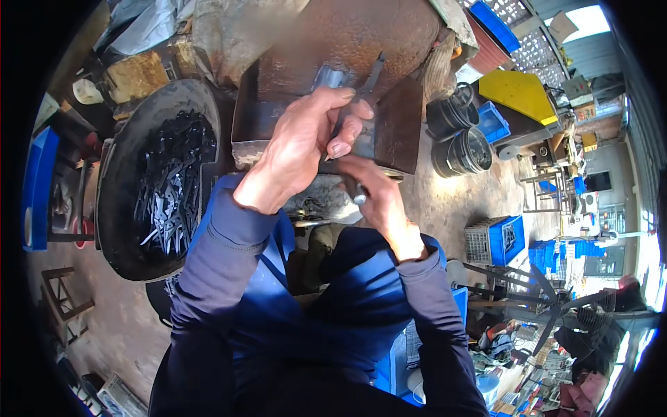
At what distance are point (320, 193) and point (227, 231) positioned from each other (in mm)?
380

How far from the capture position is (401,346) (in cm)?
68.4

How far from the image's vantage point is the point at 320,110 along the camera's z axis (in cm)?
16.5

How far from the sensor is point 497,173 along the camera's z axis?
2.31 meters

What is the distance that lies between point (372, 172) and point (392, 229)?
93 millimetres

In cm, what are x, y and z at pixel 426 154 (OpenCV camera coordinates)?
(66.4, -53.0, 170.6)

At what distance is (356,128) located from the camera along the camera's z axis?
0.667ft

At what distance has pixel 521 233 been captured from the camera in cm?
164.9

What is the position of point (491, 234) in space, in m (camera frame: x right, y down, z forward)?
(1.222, 0.159, 1.535)

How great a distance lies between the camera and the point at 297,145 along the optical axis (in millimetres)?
174

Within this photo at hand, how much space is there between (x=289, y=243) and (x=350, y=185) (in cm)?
14.0

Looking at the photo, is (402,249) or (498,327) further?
(498,327)

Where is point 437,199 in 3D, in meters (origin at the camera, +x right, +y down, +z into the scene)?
(0.758, -0.135, 1.735)

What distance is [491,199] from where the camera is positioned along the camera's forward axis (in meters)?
2.16

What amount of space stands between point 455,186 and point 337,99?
78.98 inches

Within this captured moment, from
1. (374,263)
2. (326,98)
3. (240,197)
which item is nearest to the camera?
(326,98)

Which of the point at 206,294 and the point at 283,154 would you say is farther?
the point at 206,294

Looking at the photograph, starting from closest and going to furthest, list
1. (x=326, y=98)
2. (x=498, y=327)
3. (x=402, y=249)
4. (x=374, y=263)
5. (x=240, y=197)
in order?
(x=326, y=98), (x=240, y=197), (x=402, y=249), (x=374, y=263), (x=498, y=327)

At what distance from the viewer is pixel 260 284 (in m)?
0.28

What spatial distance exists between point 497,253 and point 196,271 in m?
1.97

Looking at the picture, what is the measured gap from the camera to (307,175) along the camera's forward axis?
0.730 feet

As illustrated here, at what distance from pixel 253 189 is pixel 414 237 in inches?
10.42

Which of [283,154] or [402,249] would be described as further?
[402,249]
